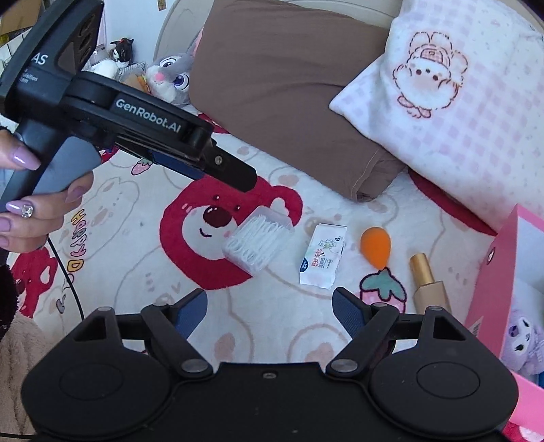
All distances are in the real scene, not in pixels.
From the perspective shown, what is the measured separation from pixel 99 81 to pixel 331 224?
31.0 centimetres

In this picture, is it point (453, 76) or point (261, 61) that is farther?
point (261, 61)

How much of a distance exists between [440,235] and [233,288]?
0.30m

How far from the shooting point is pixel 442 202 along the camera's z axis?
32.9 centimetres

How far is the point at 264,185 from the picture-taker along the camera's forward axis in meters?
0.42

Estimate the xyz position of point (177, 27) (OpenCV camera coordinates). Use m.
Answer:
(-0.343, -0.781, 0.659)

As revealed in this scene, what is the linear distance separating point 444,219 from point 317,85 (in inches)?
11.82

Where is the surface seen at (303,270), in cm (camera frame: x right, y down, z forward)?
(4.0, 4.1, 29.7)

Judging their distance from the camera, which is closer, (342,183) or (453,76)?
(453,76)

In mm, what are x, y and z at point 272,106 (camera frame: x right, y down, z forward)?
(6, -242, 431)

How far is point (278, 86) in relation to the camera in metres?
0.42

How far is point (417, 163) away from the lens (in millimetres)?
302

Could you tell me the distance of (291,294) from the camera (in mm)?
297

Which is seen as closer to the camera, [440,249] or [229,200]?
[440,249]

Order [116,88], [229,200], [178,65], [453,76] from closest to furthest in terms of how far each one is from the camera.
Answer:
[116,88] → [453,76] → [229,200] → [178,65]

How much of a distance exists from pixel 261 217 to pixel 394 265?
19.0cm

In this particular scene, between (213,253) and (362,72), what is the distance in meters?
0.36

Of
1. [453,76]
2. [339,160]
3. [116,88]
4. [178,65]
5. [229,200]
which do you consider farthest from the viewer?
[178,65]

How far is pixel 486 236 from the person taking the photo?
0.28 metres

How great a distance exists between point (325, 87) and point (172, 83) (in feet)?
1.70

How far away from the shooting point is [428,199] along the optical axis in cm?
34.0

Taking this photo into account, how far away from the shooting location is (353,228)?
34.1cm

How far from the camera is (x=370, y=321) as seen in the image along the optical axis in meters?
0.08
